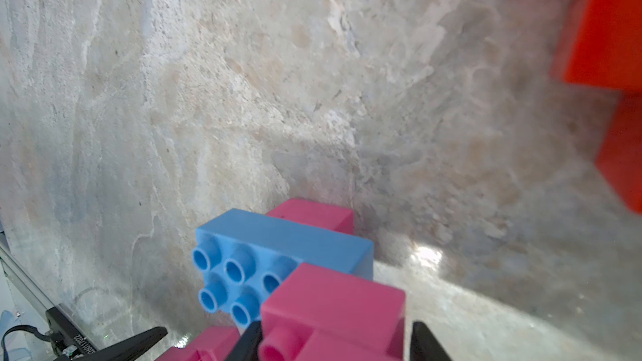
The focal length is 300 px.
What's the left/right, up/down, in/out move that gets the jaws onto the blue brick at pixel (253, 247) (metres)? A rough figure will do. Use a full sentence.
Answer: In gripper coordinates, the offset from the fingertips to the blue brick at pixel (253, 247) is 0.03 m left, 0.02 m up and 0.02 m forward.
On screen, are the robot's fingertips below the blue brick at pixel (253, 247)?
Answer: Yes.
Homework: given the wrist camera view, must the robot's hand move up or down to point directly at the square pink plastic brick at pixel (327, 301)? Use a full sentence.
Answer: To be aimed dead at the square pink plastic brick at pixel (327, 301), I should move in my camera view up.
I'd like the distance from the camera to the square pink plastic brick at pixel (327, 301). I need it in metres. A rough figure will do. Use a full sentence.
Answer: In this image, the depth of the square pink plastic brick at pixel (327, 301) is roughly 0.08 m.
